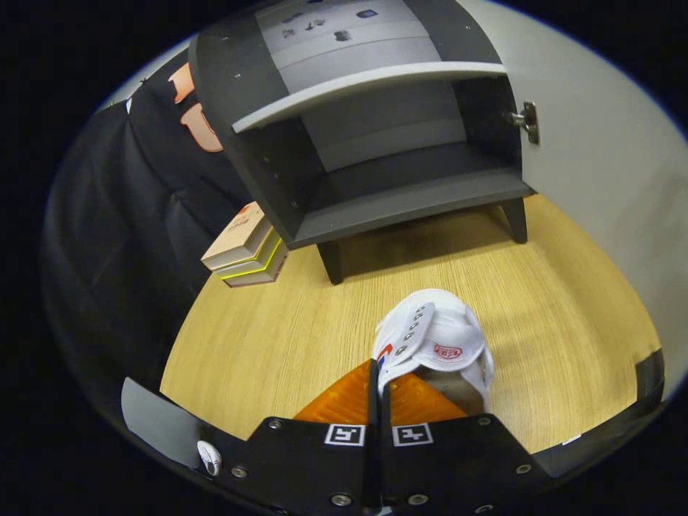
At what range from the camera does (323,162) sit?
1.590 ft

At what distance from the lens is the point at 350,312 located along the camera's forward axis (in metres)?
0.307

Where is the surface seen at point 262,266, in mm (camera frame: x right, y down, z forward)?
(-155, 18, 427)

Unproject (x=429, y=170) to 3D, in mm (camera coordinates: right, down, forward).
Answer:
(125, -154, 318)

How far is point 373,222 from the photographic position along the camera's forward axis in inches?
10.36

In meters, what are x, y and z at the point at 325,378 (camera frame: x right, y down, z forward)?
(-0.028, 0.160, 0.242)

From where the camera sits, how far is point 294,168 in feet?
1.146

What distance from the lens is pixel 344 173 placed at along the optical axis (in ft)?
1.452

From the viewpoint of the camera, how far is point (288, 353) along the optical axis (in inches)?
11.50

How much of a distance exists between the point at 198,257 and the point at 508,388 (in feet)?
3.547

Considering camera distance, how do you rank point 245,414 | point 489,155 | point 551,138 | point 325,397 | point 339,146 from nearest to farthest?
point 325,397 < point 551,138 < point 245,414 < point 489,155 < point 339,146

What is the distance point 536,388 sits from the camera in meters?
0.129

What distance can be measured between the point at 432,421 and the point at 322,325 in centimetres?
25.0

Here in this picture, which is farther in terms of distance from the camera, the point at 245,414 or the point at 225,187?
the point at 225,187

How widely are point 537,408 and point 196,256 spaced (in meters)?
1.124

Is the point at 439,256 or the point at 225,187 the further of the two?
the point at 225,187

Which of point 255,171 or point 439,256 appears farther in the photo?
point 439,256

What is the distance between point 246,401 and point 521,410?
0.334 meters

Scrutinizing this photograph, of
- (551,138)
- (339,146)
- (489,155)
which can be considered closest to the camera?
(551,138)

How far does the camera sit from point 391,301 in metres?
0.294

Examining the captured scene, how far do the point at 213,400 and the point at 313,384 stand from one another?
20.5cm

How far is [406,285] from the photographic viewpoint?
1.000 ft

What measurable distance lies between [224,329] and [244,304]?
7.1cm
